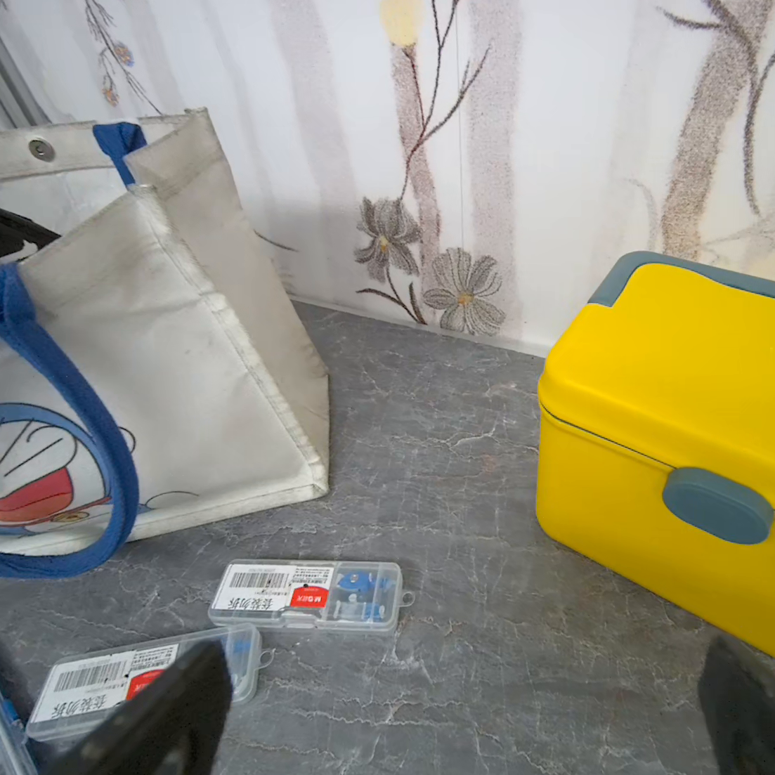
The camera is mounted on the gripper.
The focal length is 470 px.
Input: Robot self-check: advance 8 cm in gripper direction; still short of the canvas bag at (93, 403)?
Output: yes
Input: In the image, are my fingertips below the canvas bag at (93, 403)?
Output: yes
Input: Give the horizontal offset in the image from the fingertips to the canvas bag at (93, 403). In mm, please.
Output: 187 mm left
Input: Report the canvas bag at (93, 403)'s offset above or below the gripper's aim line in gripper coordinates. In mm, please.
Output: 20 mm down
